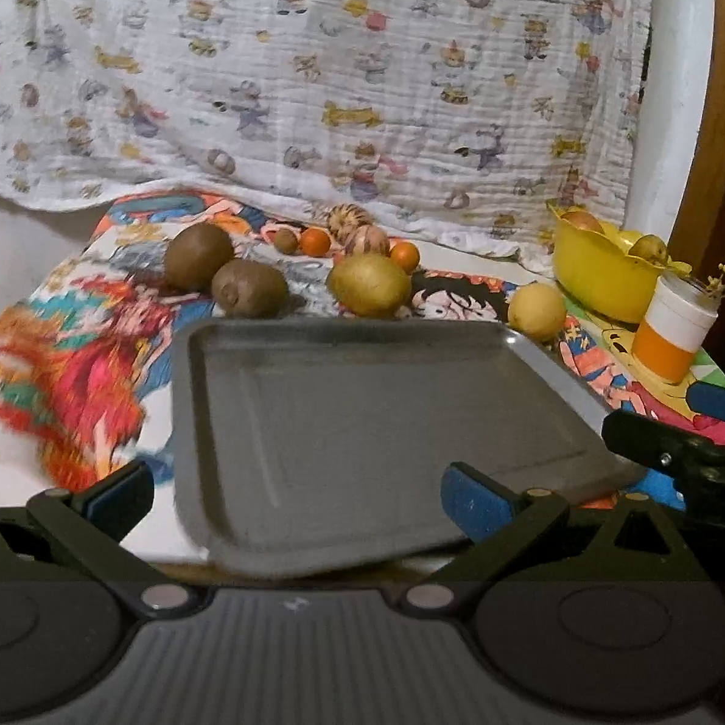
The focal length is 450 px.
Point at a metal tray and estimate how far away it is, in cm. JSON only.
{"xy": [318, 434], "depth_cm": 25.4}
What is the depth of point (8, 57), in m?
0.438
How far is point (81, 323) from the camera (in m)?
0.306
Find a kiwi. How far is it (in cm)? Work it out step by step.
Location: (200, 251)
Endpoints: (171, 285), (220, 228)
Apparent size = √((220 − 171)² + (285 − 228)²) = 75 px
Physical size ≈ 6.4 cm
Depth = focal length × physical size ÷ apparent size = 450 × 6.4 ÷ 75 = 38.4 cm
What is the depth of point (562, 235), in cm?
48.5
